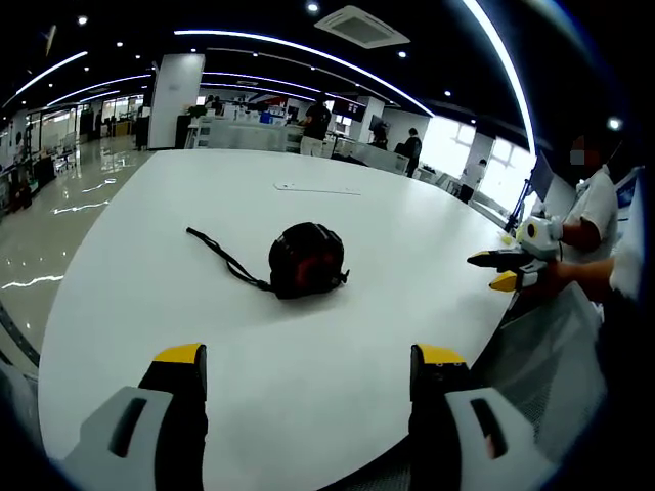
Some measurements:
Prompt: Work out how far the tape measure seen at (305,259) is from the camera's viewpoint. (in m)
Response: 0.222 metres

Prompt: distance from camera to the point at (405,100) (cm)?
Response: 515.5 centimetres

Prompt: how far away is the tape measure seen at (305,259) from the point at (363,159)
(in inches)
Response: 81.0 inches

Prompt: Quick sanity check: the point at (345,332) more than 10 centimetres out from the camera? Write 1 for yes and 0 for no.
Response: 1

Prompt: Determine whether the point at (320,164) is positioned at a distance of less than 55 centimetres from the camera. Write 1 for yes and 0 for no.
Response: 0

